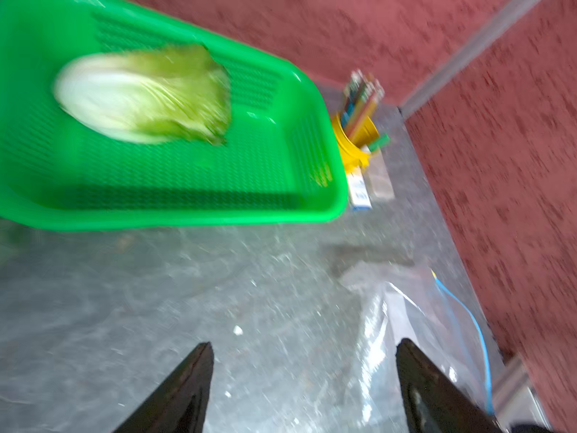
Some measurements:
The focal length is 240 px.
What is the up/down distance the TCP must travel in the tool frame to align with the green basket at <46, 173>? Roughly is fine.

1 centimeter up.

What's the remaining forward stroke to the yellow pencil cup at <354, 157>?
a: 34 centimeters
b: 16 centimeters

a

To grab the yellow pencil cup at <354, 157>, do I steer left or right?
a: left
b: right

b

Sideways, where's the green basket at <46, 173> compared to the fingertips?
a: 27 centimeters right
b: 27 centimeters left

b

